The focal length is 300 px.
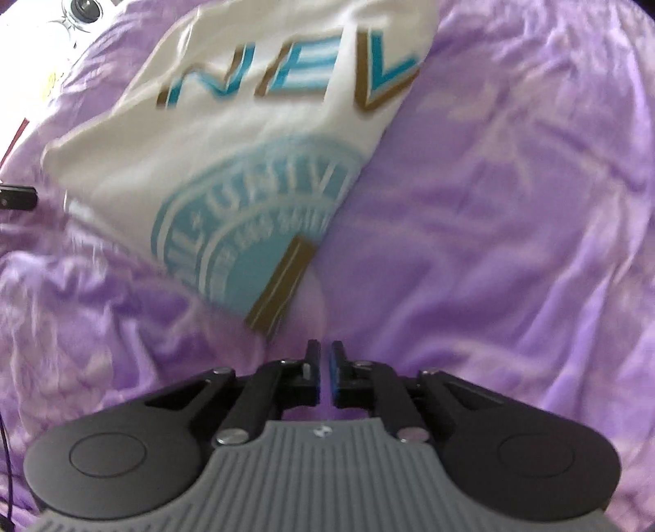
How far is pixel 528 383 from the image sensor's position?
147mm

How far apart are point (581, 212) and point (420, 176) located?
0.439ft

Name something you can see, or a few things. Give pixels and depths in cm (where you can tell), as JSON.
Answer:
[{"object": "shirt", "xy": [229, 135]}, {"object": "purple sheet", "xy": [511, 204], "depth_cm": 18.1}]

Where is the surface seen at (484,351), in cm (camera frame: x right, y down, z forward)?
(10.0, 4.6, 16.4)

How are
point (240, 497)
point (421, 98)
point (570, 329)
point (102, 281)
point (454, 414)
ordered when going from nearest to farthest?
point (240, 497) → point (454, 414) → point (570, 329) → point (102, 281) → point (421, 98)

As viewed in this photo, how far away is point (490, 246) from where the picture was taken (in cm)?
17.7

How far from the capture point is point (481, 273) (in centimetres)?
17.4

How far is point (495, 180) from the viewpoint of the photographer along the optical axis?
186 millimetres

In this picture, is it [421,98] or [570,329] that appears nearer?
[570,329]

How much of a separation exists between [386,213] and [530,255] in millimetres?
103

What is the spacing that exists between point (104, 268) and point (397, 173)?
0.719 feet

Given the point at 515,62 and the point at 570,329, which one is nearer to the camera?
the point at 570,329

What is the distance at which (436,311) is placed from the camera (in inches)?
6.96

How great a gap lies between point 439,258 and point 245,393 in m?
0.150

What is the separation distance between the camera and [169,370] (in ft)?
0.559

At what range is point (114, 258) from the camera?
17.9cm

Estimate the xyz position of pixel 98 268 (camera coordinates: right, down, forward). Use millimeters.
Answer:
(-163, -6, 179)

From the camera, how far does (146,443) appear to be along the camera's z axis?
49mm
